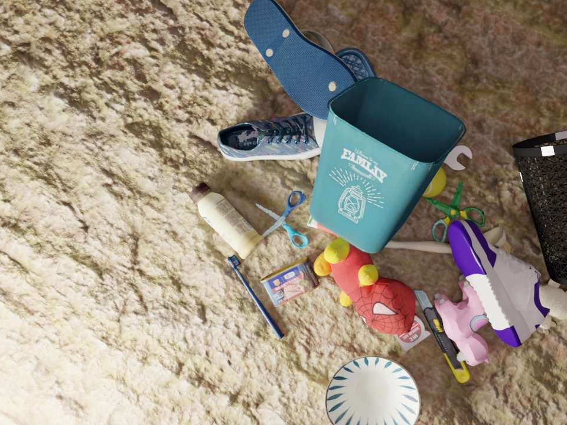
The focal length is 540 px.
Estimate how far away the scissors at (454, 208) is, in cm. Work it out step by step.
Edges: (431, 234), (484, 212)
Actual size across the line of sight ≈ 10.8 cm
Size in pixels = √((484 - 431)² + (234 - 212)²) = 57 px
Distance = focal length · actual size / size in pixels = 540 · 10.8 / 57 = 102.3 cm
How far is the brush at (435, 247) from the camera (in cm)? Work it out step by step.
Edges: (389, 242), (506, 238)
Actual size across the line of sight ≈ 21.9 cm
Size in pixels = √((506 - 389)² + (242 - 238)²) = 117 px
Distance = focal length · actual size / size in pixels = 540 · 21.9 / 117 = 101.1 cm
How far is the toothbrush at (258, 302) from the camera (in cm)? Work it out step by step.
Edges: (231, 256), (280, 339)
Actual size across the line of sight ≈ 18.9 cm
Size in pixels = √((280 - 231)² + (339 - 256)²) = 96 px
Distance = focal length · actual size / size in pixels = 540 · 18.9 / 96 = 106.3 cm
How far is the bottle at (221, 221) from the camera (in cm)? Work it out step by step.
Edges: (194, 188), (253, 250)
Actual size across the line of sight ≈ 16.4 cm
Size in pixels = √((253 - 194)² + (250 - 188)²) = 86 px
Distance = focal length · actual size / size in pixels = 540 · 16.4 / 86 = 103.0 cm
